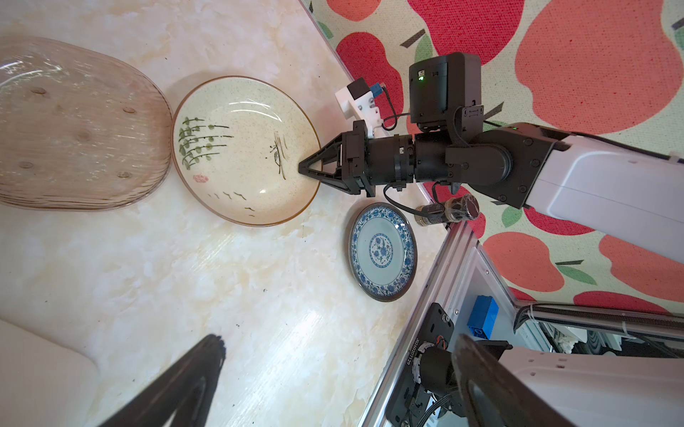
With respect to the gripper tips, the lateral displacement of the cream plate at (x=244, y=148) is twelve centimetres left.
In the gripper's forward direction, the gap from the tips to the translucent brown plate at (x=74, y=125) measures eighteen centimetres.
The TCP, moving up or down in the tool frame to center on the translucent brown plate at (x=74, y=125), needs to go five centimetres up.
